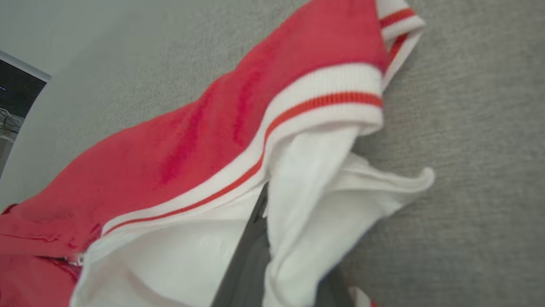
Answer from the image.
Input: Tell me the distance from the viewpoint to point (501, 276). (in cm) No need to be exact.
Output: It's 6 centimetres away.
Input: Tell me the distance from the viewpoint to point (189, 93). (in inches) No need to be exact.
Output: 6 inches from the camera.
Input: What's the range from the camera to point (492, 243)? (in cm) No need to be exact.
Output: Somewhere near 6 centimetres.
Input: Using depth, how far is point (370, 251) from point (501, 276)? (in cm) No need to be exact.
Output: Best guess: 4 centimetres.
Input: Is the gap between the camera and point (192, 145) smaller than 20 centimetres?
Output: Yes
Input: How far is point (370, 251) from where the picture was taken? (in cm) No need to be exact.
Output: It's about 8 centimetres away.
